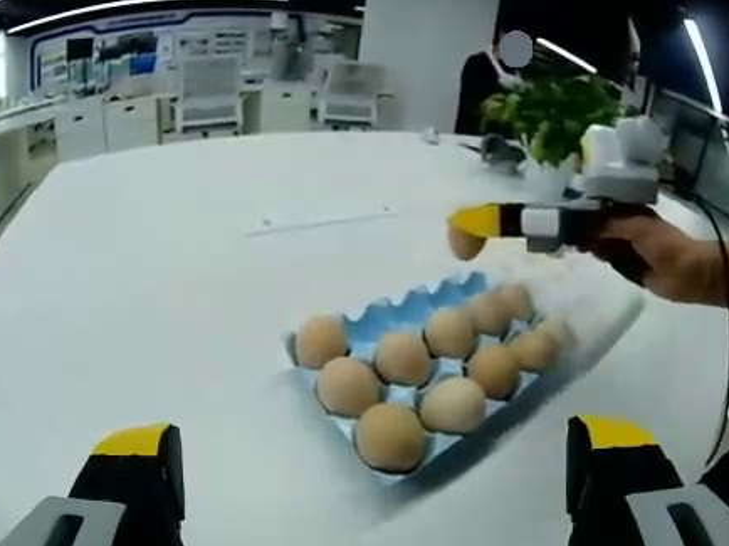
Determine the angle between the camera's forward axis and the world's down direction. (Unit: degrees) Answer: About 56 deg.
